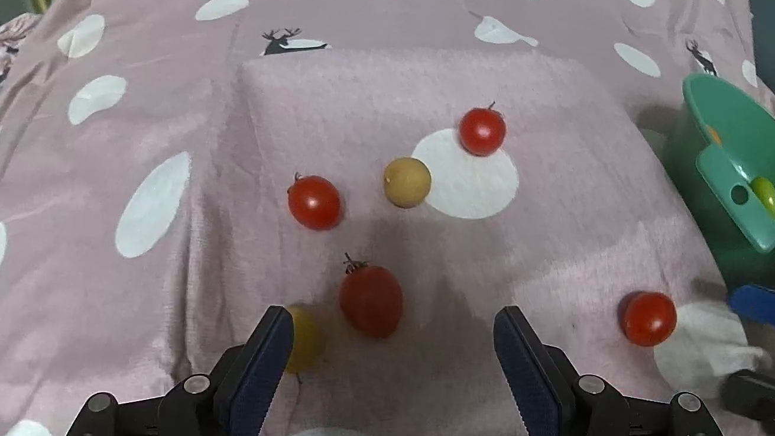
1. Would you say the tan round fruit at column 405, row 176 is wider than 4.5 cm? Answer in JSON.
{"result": false}
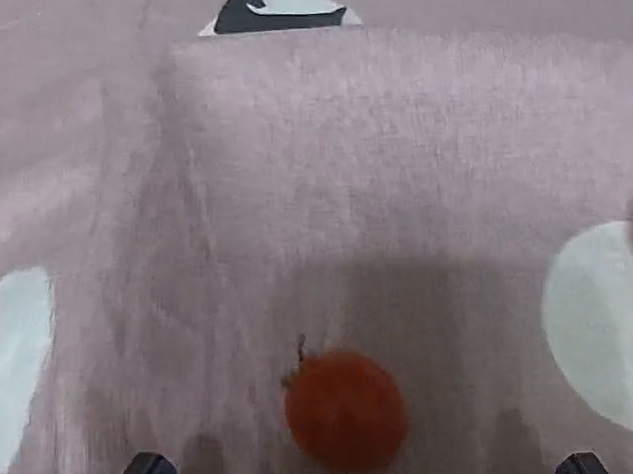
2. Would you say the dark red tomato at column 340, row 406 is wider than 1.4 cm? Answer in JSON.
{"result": true}
